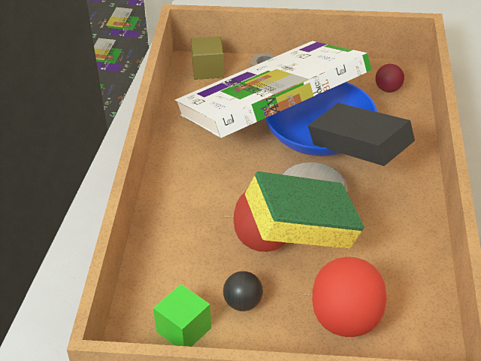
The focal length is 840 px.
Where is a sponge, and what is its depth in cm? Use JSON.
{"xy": [303, 210], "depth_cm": 86.4}
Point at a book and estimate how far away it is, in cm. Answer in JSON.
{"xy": [271, 86], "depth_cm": 104.9}
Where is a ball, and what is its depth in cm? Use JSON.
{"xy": [389, 77], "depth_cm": 114.6}
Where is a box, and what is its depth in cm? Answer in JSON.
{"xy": [361, 133], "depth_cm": 97.6}
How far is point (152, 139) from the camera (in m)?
1.11
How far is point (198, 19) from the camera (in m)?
1.21
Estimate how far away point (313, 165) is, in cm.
101.6
